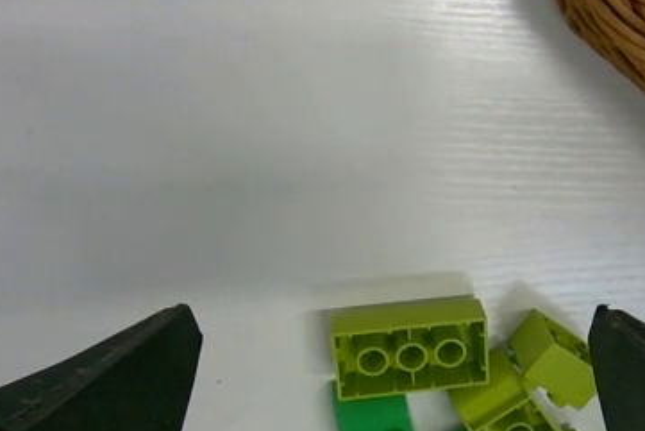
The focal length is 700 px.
Would the gripper fingertips undershoot the lime brick at pixel (552,358) given a forward move of 4cm? Answer: yep
Do the gripper's fingertips sit more than 23cm away from the green lego at pixel (393,349), measured in a straight line? Answer: nope
Horizontally in the frame, is the hand to the right or left of the lime brick at pixel (552,358)? Answer: left
